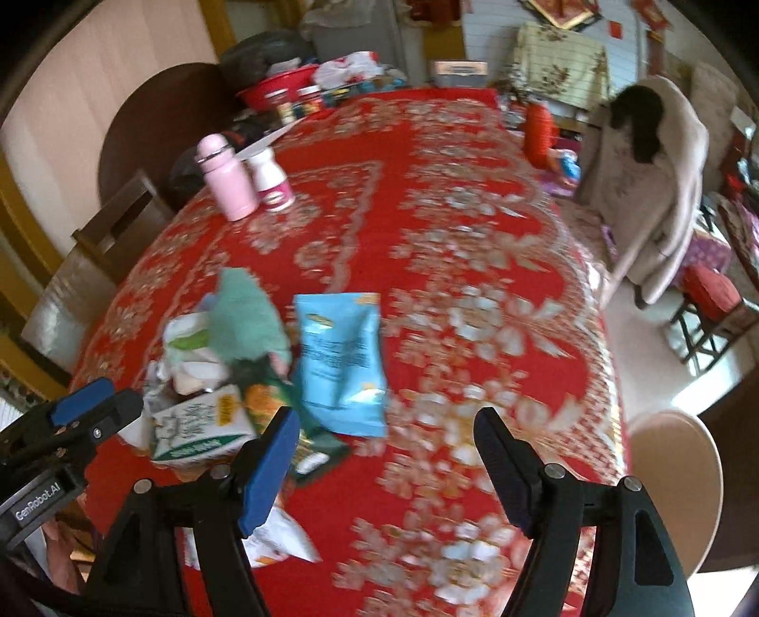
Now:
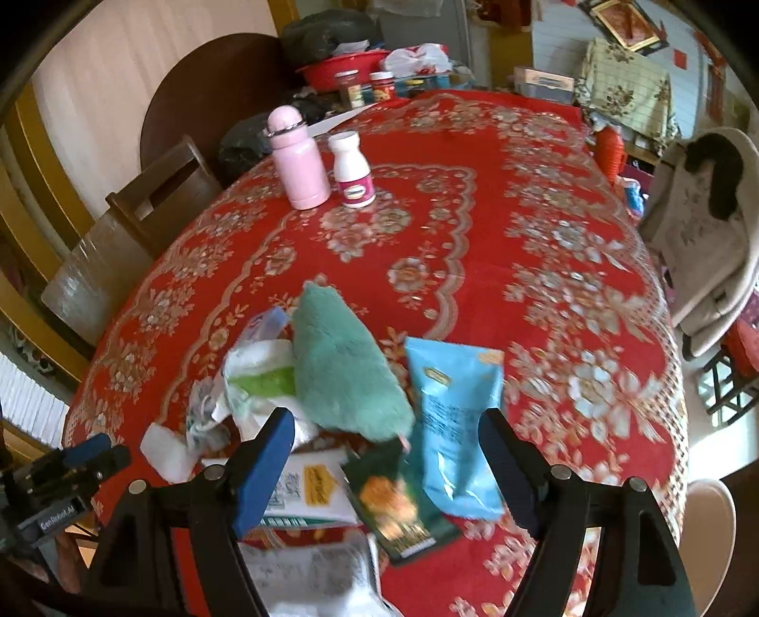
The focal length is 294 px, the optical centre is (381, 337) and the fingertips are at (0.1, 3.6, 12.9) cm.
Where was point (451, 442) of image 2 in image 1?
[330, 366]
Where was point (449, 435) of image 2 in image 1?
[328, 362]
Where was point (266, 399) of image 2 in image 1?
[192, 351]
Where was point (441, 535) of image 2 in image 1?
[332, 451]
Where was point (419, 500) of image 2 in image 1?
[300, 412]
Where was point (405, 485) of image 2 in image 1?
[277, 390]
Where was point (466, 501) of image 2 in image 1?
[345, 414]
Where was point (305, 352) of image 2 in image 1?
[214, 309]
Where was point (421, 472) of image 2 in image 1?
[301, 389]
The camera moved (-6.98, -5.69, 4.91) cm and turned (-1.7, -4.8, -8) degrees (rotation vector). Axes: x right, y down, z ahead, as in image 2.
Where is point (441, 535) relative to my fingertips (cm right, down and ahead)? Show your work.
Match in image 1: (332, 451)
Lens distortion: too large to triangulate
Depth ≈ 15.8 cm
Right of the camera ≈ 4.0 cm
Down from the camera ≈ 13.0 cm
Offset = (right, down, depth) - fingertips = (4.0, 13.0, 15.8) - (0.1, 3.6, 12.9) = (3.9, 9.4, 2.9) cm
Between the fingers? no
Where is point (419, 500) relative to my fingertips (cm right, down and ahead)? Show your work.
Match in image 1: (300, 412)
Lens distortion: too large to triangulate
Depth ≈ 14.7 cm
Right of the camera ≈ 2.2 cm
Down from the camera ≈ 9.2 cm
Offset = (right, down, depth) - fingertips = (2.2, 9.2, 14.7) - (0.1, 3.6, 12.9) = (2.1, 5.6, 1.8) cm
Between the fingers? no
